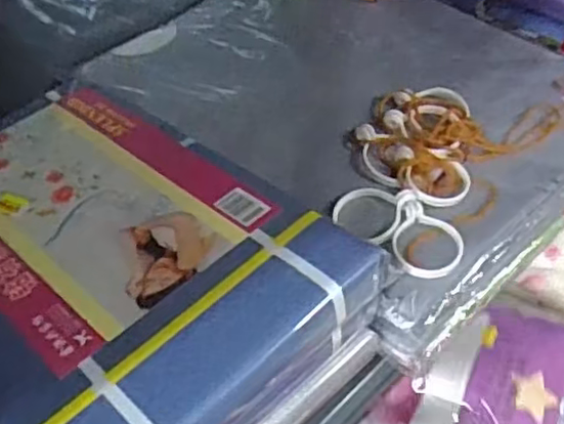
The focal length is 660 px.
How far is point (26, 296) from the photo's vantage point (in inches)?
13.54

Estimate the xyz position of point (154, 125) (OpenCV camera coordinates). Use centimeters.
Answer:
(-8.2, -5.5, 44.0)

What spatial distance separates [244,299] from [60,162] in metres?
0.175

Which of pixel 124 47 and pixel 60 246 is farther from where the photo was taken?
pixel 124 47

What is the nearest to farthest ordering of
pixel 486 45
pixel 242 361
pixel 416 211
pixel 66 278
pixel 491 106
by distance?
pixel 242 361
pixel 66 278
pixel 416 211
pixel 491 106
pixel 486 45

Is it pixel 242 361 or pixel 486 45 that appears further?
pixel 486 45

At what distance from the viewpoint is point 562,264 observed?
0.725 metres

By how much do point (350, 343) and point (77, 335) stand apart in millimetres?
140

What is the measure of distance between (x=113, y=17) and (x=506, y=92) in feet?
1.082

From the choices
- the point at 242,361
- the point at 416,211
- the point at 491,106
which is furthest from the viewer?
the point at 491,106

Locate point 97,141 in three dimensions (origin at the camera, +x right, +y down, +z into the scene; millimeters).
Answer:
(-115, -43, 432)

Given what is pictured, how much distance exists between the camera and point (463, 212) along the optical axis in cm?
39.8

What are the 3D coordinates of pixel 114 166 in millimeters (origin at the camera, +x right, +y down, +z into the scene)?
(-101, -27, 414)

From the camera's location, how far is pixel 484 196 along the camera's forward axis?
0.411 meters

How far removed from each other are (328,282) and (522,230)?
149mm

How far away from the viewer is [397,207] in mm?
399

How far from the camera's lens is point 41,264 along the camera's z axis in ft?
1.178

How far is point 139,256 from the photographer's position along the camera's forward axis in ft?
1.147

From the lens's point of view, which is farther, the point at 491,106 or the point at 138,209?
the point at 491,106

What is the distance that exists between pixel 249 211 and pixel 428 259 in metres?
0.106

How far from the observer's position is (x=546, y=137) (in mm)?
444

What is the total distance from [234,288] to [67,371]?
0.279 ft

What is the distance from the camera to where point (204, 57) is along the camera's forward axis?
1.768ft
